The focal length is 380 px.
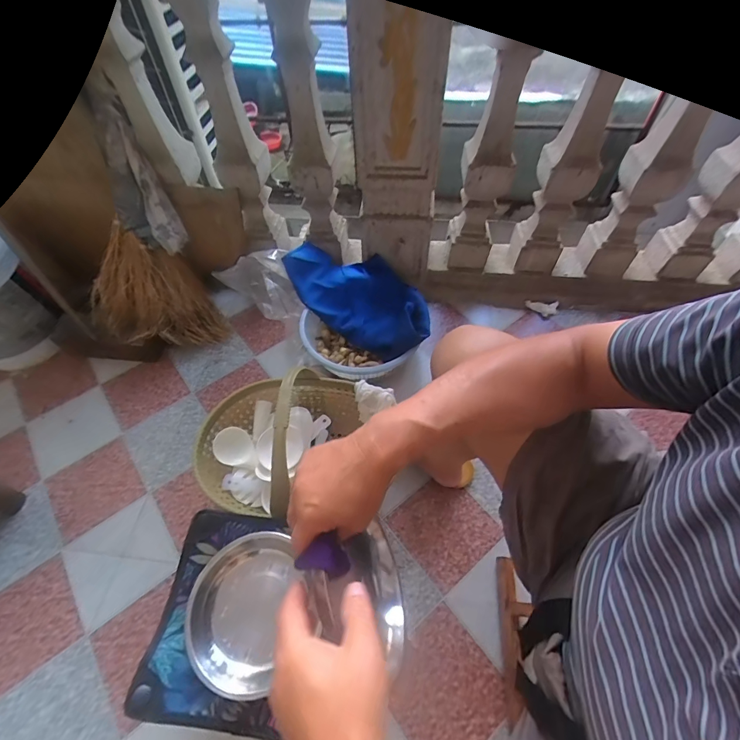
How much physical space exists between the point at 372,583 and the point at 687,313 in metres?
0.393

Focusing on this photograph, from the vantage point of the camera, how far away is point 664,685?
0.822 feet

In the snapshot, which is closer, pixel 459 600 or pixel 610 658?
pixel 610 658

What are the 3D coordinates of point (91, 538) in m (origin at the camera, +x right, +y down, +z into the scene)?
(-0.587, 0.355, 0.802)

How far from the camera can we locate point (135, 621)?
2.374 ft

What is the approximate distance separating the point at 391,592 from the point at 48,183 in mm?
1210

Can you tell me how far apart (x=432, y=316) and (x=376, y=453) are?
0.848 metres

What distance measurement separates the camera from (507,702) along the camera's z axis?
647mm

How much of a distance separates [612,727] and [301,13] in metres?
1.072

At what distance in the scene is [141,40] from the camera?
87.2cm

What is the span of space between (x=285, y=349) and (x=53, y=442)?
0.607 metres

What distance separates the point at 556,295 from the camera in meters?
1.096

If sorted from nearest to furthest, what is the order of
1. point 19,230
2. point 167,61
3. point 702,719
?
point 702,719, point 167,61, point 19,230

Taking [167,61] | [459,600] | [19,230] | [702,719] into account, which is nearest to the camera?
[702,719]

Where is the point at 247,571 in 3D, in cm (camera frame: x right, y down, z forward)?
(-18.9, 31.0, 58.8)

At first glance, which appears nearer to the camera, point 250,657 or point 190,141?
point 250,657

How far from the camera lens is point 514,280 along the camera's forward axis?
1.092 m

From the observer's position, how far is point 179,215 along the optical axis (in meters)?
1.054

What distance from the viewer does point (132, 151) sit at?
0.946 metres

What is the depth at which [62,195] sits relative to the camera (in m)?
0.971

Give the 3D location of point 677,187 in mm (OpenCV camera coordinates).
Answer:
(700, -416, 870)

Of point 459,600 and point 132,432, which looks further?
point 132,432

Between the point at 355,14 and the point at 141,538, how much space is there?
1111 millimetres
